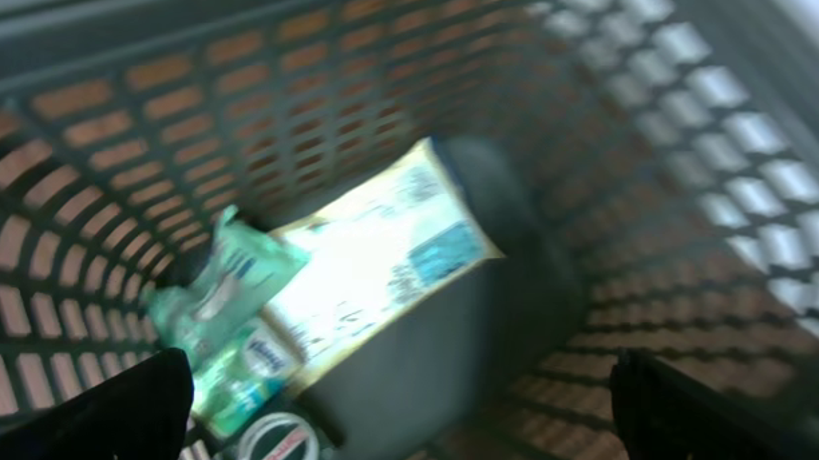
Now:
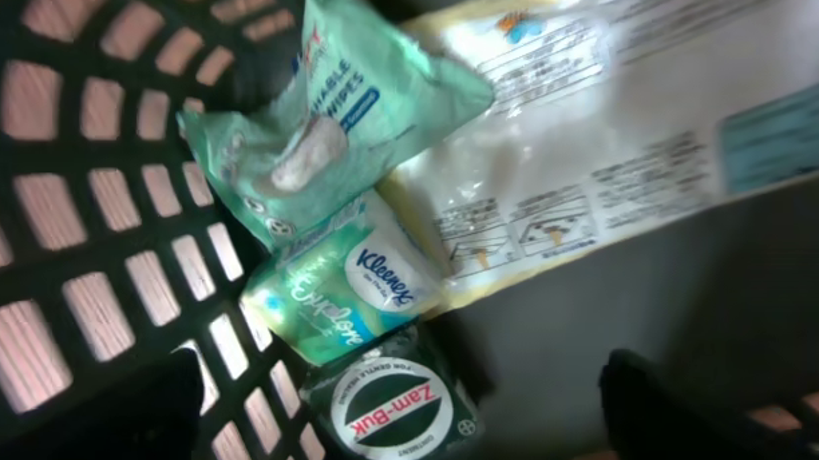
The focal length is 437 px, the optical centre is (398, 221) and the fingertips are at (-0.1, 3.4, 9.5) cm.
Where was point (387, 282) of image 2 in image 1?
[267, 357]
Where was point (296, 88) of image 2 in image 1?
[210, 268]
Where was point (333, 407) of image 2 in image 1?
[238, 459]
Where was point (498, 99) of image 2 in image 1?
[312, 258]
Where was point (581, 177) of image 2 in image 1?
[356, 289]
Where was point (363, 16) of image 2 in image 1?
[246, 229]
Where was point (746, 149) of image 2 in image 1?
[422, 264]
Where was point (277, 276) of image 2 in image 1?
[203, 370]
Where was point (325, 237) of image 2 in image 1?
[230, 339]
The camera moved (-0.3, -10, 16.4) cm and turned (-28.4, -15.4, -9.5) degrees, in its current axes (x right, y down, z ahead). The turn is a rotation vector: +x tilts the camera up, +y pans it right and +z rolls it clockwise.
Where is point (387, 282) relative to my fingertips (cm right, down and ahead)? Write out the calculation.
Match in image 1: (267, 357)
Lens distortion: small
Without the rotation = (267, 357) rotated by (28.4, 15.4, 9.5) degrees = (390, 121)
Parallax in y = 121 - 282 = -161 px
Pixels from centre = 121 - 221 = -100 px
Depth = (focal length · move down - pixels from centre · move ahead) / parallax = (437 · (-10) - (-100) · 16.4) / (-161) = (-4370 - (-1640)) / (-161) = -2730 / (-161) = 17.0 cm
Right of the camera = (x - centre x) · depth / focal length = (387 - 398) · 17.0 / 437 = -0.4 cm
Down from the camera = (y - centre y) · depth / focal length = (282 - 221) · 17.0 / 437 = 2.4 cm
Offset = (right, down, depth) - fingertips = (-0.4, 2.4, 17.0) - (-0.1, 3.4, 9.5) = (-0.3, -1.0, 7.5) cm
Is that point where the fingertips would close? no
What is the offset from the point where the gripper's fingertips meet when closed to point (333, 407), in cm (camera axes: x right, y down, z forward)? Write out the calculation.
Match in image 1: (238, 459)
Lens distortion: small
Without the rotation = (238, 459) rotated by (28.4, 15.4, 9.5) degrees = (360, 201)
Parallax in y = 201 - 407 = -206 px
Pixels from centre = 201 - 221 = -20 px
Depth = (focal length · move down - pixels from centre · move ahead) / parallax = (437 · (-10) - (-20) · 16.4) / (-206) = (-4370 - (-328)) / (-206) = -4042 / (-206) = 19.6 cm
Right of the camera = (x - centre x) · depth / focal length = (333 - 398) · 19.6 / 437 = -2.9 cm
Down from the camera = (y - centre y) · depth / focal length = (407 - 221) · 19.6 / 437 = 8.3 cm
Offset = (right, down, depth) - fingertips = (-2.9, 8.3, 19.6) - (-0.1, 3.4, 9.5) = (-2.8, 4.9, 10.1) cm
Is that point where the fingertips would close? no
